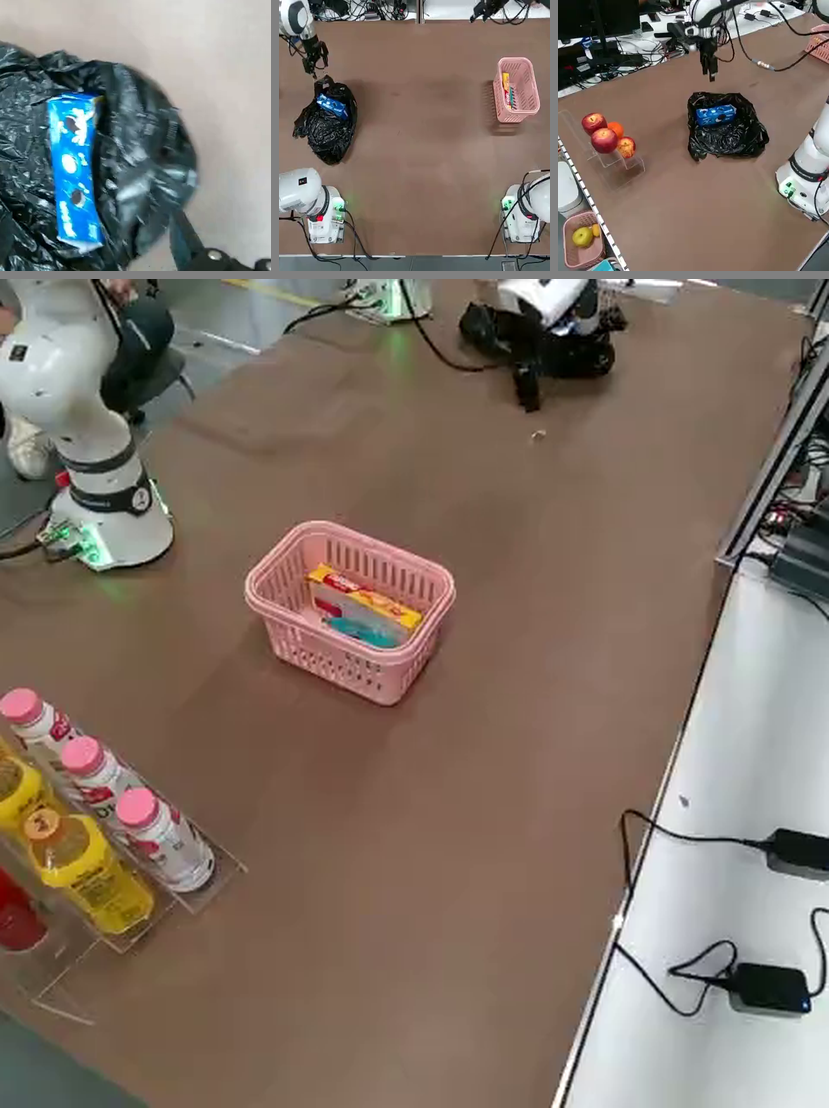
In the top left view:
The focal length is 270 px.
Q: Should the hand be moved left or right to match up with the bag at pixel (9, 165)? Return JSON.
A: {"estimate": "left"}
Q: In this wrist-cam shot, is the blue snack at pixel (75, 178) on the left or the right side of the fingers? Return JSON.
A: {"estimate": "left"}
